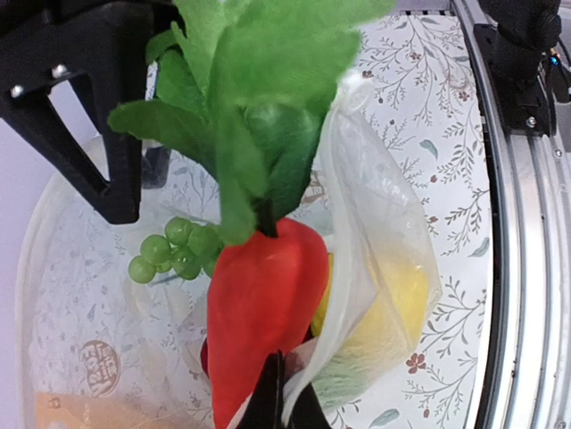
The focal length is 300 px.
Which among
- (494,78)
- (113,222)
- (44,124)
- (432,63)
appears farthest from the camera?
(432,63)

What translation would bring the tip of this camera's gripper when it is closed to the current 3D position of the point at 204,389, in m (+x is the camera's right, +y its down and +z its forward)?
(-0.084, 0.141, 0.189)

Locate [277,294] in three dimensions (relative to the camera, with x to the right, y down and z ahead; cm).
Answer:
(-0.2, 2.8, 9.8)

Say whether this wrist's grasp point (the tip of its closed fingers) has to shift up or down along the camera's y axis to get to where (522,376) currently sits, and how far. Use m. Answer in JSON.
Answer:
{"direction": "down", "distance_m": 0.095}

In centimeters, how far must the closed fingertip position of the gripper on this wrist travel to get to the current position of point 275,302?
2.2

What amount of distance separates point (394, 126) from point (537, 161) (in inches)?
6.69

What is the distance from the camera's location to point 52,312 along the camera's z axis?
42.0 cm

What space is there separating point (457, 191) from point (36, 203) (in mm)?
700

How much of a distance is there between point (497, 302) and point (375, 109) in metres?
0.250

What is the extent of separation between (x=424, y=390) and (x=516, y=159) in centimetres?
24.7

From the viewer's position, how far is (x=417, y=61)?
0.344m

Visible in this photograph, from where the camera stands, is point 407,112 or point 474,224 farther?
point 407,112

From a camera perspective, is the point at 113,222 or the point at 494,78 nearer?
the point at 113,222

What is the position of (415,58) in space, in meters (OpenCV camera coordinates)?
(0.178, -0.203, 0.347)

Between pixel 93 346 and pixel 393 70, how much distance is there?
571 millimetres

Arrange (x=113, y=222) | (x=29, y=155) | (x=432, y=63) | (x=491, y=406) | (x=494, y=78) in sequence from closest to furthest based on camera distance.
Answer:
(x=113, y=222), (x=491, y=406), (x=494, y=78), (x=432, y=63), (x=29, y=155)

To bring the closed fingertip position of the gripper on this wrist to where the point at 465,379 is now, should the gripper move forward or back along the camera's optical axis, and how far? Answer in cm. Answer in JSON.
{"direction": "forward", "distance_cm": 11.0}

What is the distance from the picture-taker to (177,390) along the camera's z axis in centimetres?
29.1

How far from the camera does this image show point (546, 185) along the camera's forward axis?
23.1 cm

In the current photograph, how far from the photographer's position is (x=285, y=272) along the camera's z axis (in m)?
0.099

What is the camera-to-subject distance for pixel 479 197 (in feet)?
0.846

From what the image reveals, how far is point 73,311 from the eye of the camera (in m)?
0.397

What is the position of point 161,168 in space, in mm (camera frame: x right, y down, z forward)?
(-56, -19, 131)

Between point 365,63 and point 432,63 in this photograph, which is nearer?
point 432,63

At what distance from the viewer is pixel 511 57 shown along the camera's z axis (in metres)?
0.247

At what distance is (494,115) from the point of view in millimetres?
279

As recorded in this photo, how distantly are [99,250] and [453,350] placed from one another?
488mm
